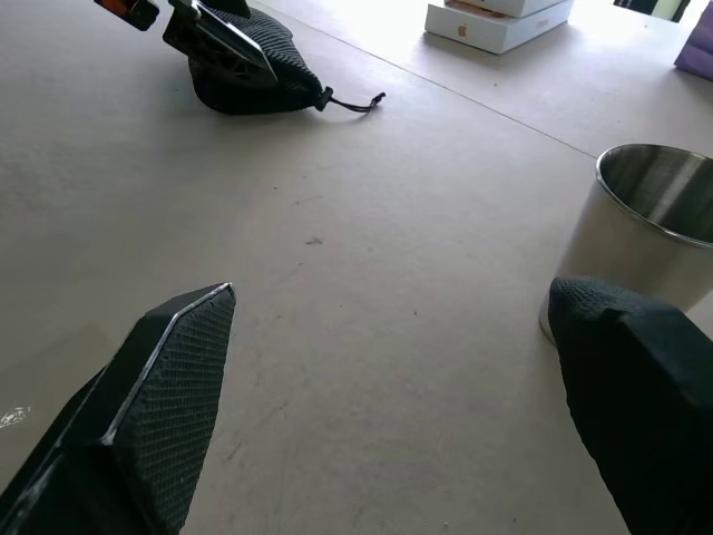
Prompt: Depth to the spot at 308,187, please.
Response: Maybe 27.5 cm.

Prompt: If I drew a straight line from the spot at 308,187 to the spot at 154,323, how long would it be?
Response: approx 21.2 cm

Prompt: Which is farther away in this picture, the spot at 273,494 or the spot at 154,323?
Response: The spot at 273,494 is deeper.

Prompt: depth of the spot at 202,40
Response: About 28.5 cm.

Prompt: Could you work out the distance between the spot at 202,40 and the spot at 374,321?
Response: Looks like 21.9 cm.

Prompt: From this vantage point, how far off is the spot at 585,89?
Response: Looks like 40.3 cm.

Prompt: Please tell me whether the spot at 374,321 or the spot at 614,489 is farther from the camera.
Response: The spot at 374,321 is more distant.

